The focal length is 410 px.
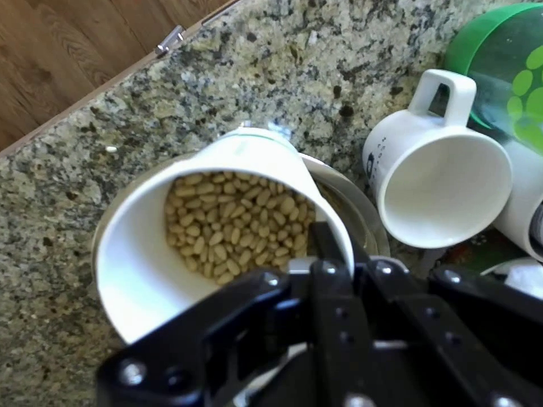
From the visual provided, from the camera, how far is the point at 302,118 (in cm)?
36.2

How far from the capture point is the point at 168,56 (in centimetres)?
32.9

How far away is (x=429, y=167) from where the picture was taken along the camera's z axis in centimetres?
36.4

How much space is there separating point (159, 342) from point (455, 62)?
311 millimetres

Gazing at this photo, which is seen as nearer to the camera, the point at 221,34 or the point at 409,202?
the point at 221,34

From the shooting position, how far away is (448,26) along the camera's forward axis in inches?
13.18

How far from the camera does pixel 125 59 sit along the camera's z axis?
114.6 cm

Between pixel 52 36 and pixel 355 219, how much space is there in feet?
3.667

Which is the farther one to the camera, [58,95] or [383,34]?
[58,95]

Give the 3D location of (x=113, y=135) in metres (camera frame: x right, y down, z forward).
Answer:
(-0.137, -0.059, 0.353)

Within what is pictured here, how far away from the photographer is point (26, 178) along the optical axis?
1.198 ft

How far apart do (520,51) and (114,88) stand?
0.953 feet

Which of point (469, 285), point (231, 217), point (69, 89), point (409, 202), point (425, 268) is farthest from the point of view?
point (69, 89)

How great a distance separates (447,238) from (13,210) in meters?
0.381

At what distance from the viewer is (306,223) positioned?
194 millimetres

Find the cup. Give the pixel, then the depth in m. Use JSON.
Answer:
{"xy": [137, 266], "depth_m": 0.163}

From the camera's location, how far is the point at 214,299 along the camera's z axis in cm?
11.0

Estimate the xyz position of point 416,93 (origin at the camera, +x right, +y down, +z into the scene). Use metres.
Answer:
(0.114, -0.087, 0.334)

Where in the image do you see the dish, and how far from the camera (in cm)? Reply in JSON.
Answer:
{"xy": [355, 198], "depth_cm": 31.4}
